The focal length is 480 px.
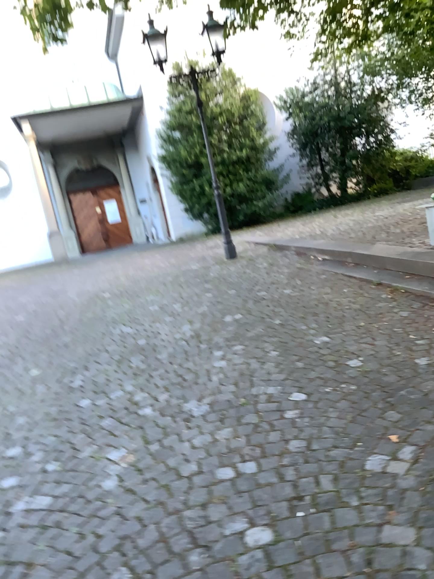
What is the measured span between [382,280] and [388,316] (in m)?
1.01

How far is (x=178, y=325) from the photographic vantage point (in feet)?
14.7

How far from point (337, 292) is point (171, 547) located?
331cm

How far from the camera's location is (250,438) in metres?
2.39

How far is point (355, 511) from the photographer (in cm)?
177

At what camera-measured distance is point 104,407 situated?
308 centimetres

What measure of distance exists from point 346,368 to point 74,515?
1740 mm

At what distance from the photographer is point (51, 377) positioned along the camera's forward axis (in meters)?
3.79

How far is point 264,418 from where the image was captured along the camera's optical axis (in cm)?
256

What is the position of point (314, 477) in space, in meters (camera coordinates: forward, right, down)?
(2.01, 0.41, 0.80)

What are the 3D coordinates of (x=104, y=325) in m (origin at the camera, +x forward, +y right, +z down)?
(4.98, -1.15, 0.44)

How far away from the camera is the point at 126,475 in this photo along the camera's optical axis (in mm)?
2293

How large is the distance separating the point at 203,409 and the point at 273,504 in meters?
0.96

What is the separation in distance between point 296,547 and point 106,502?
886mm

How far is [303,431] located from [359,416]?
299mm

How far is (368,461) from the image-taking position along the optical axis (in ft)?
6.68

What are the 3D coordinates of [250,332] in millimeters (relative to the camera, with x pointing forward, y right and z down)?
(3961, 286, 404)

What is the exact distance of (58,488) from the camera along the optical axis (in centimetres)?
230
